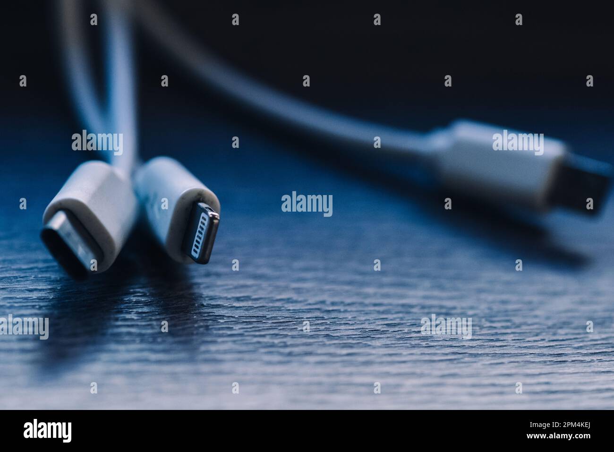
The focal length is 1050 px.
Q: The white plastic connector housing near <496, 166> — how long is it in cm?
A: 1.8 cm
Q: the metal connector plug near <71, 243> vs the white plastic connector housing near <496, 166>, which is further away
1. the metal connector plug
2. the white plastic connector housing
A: 2
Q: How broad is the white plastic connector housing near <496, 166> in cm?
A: 1.1 cm
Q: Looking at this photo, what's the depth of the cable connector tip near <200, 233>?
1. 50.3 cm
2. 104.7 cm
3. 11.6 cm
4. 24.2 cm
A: 3
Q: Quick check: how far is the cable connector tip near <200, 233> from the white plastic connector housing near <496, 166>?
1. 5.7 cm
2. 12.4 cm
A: 1
